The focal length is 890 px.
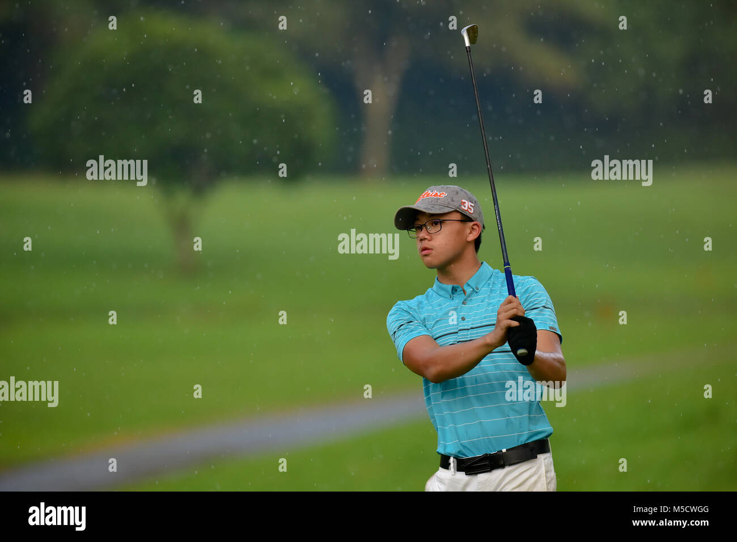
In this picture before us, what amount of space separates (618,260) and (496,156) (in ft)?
9.88

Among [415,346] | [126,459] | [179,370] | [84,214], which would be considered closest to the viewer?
[415,346]

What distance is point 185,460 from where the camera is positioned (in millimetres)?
10742

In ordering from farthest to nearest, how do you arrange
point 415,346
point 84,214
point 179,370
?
point 84,214 → point 179,370 → point 415,346

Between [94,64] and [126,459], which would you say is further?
[94,64]

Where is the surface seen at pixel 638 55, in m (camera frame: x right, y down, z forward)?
(4.96, -3.95, 16.42)

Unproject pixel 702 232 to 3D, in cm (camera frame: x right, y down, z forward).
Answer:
(618, -71, 1655)

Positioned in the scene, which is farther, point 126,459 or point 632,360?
point 632,360

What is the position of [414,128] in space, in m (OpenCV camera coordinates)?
(0.85, -2.65, 16.62)

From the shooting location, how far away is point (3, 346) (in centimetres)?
1424

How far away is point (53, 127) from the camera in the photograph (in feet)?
47.3

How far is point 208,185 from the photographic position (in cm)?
1609

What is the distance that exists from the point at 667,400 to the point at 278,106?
762 centimetres

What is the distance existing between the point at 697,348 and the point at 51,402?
9944mm

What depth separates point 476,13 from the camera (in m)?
16.7

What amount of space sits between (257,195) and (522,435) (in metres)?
15.0

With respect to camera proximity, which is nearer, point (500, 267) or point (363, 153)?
point (500, 267)

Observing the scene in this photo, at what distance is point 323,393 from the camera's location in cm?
1323

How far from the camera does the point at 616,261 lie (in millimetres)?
16641

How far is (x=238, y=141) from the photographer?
16.0 m

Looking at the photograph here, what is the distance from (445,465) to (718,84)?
15725mm

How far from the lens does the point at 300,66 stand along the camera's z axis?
1600 centimetres

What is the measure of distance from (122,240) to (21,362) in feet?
11.6
